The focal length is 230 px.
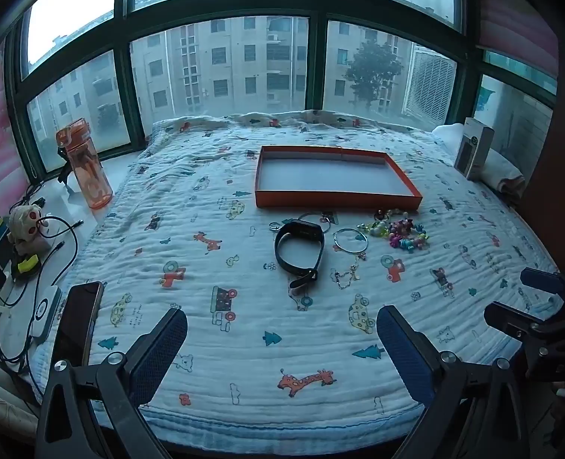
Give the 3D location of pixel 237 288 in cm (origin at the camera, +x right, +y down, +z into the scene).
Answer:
(-5.2, 6.8, 25.5)

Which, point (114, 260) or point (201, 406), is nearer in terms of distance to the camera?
point (201, 406)

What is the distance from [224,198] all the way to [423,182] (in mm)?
441

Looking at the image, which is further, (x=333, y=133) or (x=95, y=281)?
(x=333, y=133)

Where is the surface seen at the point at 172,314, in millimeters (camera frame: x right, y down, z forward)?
(-51, 39, 92)

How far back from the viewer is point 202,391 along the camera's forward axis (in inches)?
6.37

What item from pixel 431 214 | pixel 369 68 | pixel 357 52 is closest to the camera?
pixel 431 214

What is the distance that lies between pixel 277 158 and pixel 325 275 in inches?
12.66

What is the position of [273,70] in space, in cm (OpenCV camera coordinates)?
(-2.8, -49.5, 59.0)

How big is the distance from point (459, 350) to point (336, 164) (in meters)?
0.428

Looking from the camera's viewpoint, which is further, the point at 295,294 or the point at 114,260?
the point at 114,260

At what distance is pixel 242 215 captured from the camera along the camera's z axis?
14.04 inches

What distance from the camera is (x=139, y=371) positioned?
0.058 metres

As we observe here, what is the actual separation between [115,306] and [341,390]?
0.279 meters

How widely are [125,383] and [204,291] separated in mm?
205

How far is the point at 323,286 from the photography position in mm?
260

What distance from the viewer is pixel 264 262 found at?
0.938 ft

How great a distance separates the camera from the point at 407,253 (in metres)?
0.300

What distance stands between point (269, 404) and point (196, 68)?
80.4cm

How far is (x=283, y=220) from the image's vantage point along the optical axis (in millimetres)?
347

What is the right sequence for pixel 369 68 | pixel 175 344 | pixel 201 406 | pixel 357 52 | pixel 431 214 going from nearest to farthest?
pixel 175 344 → pixel 201 406 → pixel 431 214 → pixel 357 52 → pixel 369 68

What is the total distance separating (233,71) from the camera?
575 millimetres

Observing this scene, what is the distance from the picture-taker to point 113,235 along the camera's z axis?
0.326 metres
